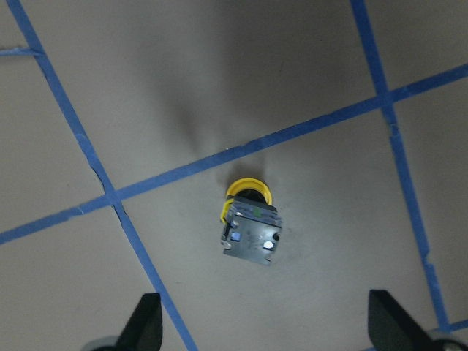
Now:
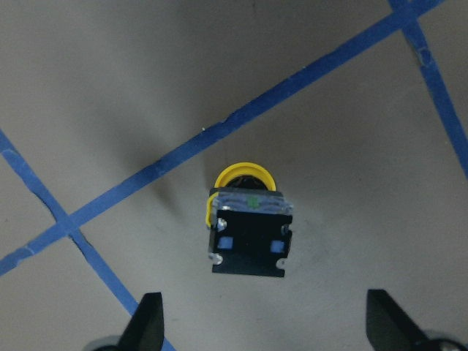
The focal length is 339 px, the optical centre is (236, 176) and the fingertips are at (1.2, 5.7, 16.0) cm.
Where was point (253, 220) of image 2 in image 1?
[255, 225]
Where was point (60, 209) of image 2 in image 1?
[110, 184]
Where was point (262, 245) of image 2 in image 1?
[259, 242]
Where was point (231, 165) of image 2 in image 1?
[243, 178]
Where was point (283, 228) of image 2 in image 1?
[274, 234]
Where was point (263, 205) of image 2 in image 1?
[264, 216]
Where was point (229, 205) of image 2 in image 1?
[241, 212]
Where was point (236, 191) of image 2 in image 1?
[246, 201]
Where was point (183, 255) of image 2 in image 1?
[194, 236]
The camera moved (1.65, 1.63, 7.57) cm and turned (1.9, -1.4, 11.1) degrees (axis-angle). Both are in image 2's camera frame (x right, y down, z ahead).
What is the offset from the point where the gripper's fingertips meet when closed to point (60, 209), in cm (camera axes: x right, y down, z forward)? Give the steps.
Match in image 1: (110, 184)
Lens distortion: small
Without the rotation = (110, 184) rotated by (-1.9, 1.4, -11.1) degrees = (124, 218)
Shift in x = 124 - 60 = 64 px
Pixels from centre = 124 - 236 = -112 px
Depth = (focal length * move right - pixels from centre * move ahead) / shift = (339 * 1.65 - (-112) * 7.57) / 64 = (559.35 - (-847.84)) / 64 = 1407.19 / 64 = 22.0 cm
Right of the camera = (x - centre x) * depth / focal length = (60 - 236) * 22.0 / 339 = -11.4 cm
Down from the camera = (y - centre y) * depth / focal length = (209 - 176) * 22.0 / 339 = 2.1 cm
Offset = (right, down, depth) - fingertips = (-11.4, 2.1, 22.0) - (1.2, 5.7, 16.0) = (-12.6, -3.6, 6.0) cm
Is that point where the fingertips would close? no
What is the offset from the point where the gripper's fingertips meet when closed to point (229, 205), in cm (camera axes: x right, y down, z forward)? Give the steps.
Match in image 1: (241, 212)
Lens distortion: small
Without the rotation = (241, 212) rotated by (-1.9, 1.4, -11.1) degrees = (257, 221)
Shift in x = 257 - 229 = 28 px
Pixels from centre = 257 - 236 = 21 px
Depth = (focal length * move right - pixels from centre * move ahead) / shift = (339 * 1.65 - 21 * 7.57) / 28 = (559.35 - 158.97) / 28 = 400.38 / 28 = 14.3 cm
Right of the camera = (x - centre x) * depth / focal length = (229 - 236) * 14.3 / 339 = -0.3 cm
Down from the camera = (y - centre y) * depth / focal length = (205 - 176) * 14.3 / 339 = 1.2 cm
Offset = (right, down, depth) - fingertips = (-0.3, 1.2, 14.3) - (1.2, 5.7, 16.0) = (-1.5, -4.5, -1.7) cm
Is that point where the fingertips would close? no
